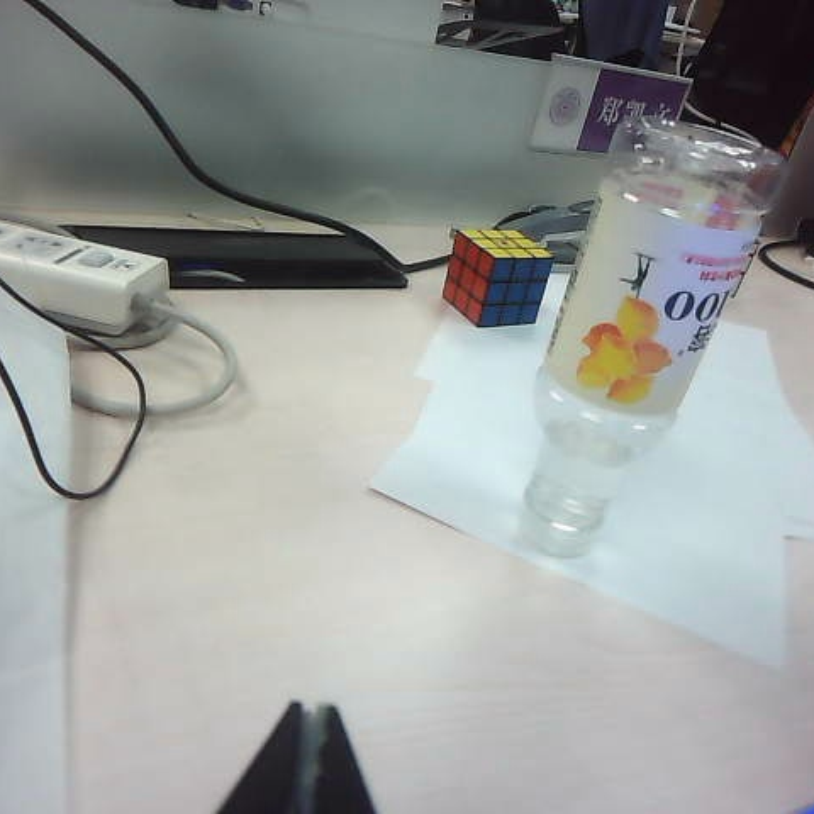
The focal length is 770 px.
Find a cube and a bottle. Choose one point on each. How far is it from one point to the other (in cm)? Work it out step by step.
Cube: at (499, 270), depth: about 57.4 cm
Bottle: at (687, 190), depth: about 28.1 cm
Offset in the image plane: about 3.5 cm
Depth offset = 57.4 - 28.1 = 29.3 cm
Distance = sqrt(offset in the image plane^2 + depth offset^2) = sqrt(3.5^2 + 29.3^2) = 29.5 cm
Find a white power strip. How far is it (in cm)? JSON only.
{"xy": [80, 280], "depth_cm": 44.9}
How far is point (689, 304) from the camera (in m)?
0.29
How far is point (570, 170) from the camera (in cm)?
81.5
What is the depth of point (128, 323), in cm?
46.3
